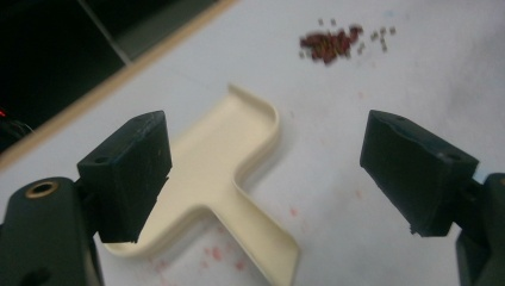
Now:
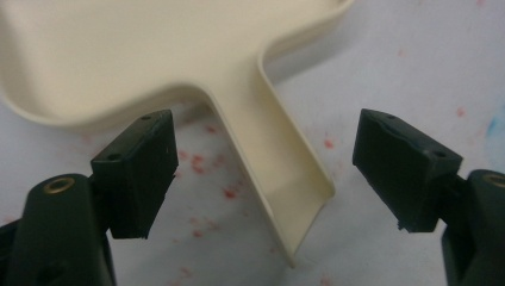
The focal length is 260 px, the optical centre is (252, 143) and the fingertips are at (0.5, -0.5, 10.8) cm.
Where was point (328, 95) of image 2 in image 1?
[285, 184]
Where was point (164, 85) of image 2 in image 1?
[187, 209]
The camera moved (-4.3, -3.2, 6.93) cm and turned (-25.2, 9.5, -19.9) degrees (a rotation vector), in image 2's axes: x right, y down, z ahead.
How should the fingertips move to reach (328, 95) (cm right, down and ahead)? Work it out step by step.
In image 1: (285, 184)
Lens distortion: small
With the camera's turn undone = (285, 184) rotated by (25.2, -9.5, 19.9) degrees = (246, 71)
Disparity in x = 246 - 328 = -82 px
Pixels from centre = 246 - 252 = -6 px
Depth = (focal length * move right - pixels from centre * move ahead) / disparity = (260 * (-4.3) - (-6) * 6.93) / (-82) = (-1118 - (-41.58)) / (-82) = -1076.42 / (-82) = 13.1 cm
Right of the camera = (x - centre x) * depth / focal length = (328 - 252) * 13.1 / 260 = 3.8 cm
Down from the camera = (y - centre y) * depth / focal length = (95 - 143) * 13.1 / 260 = -2.4 cm
Offset = (right, down, depth) - fingertips = (3.8, -2.4, 13.1) - (0.5, -0.5, 10.8) = (3.3, -1.9, 2.3) cm
Between the fingers? no
